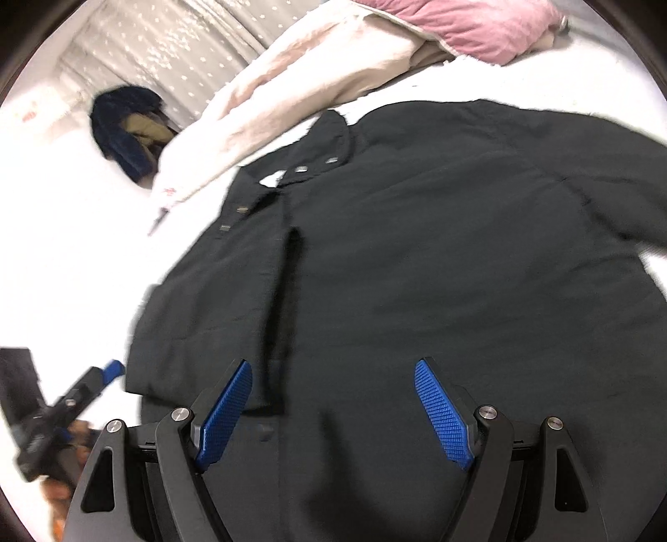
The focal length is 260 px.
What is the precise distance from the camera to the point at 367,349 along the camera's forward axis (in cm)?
16.5

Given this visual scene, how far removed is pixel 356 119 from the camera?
38.6 centimetres

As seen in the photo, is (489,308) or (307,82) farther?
(307,82)

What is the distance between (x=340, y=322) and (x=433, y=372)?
9.9 cm

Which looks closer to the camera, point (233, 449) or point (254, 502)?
point (254, 502)

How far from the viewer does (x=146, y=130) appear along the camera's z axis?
1344 millimetres

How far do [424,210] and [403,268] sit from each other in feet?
0.195

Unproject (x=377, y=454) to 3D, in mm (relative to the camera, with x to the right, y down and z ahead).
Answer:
(25, 93, 125)

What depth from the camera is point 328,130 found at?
33.9 centimetres

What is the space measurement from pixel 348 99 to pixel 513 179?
19.31 inches

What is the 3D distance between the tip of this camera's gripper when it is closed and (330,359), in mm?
48

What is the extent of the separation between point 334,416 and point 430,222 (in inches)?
6.31

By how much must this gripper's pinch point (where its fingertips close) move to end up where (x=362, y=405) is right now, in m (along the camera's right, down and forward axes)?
(0.017, 0.033, 0.018)

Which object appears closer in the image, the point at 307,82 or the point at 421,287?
the point at 421,287

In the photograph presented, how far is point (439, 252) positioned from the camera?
17.3 cm

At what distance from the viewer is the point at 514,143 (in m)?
0.181

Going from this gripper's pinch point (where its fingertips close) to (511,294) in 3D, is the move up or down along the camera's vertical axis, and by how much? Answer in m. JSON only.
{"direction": "up", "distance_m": 0.035}

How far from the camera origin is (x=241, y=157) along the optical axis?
62.4 centimetres

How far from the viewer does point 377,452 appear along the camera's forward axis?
0.411ft

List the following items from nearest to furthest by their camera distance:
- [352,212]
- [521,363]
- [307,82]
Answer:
[521,363] < [352,212] < [307,82]

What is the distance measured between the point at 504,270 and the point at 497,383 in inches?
2.78

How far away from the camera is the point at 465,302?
14.2 centimetres

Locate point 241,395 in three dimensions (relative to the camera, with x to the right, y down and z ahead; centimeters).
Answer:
(-3.7, 4.2, 9.4)

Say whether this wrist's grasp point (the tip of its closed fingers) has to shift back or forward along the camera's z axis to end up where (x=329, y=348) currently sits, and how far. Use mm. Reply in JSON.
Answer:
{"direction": "forward", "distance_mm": 51}

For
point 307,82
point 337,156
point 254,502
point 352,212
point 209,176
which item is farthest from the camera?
point 209,176

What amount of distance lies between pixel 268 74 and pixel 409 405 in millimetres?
868

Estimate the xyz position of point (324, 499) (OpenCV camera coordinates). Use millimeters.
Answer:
(-5, 129, 122)
